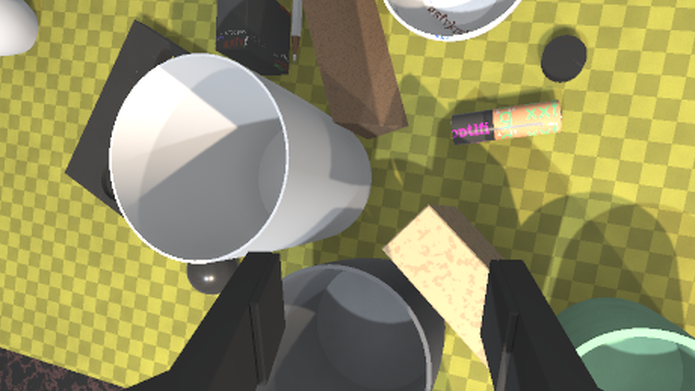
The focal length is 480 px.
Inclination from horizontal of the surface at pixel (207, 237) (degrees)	89 deg
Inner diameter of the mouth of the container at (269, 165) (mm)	100 mm
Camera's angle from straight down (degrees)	19 deg
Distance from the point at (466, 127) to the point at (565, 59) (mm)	76 mm
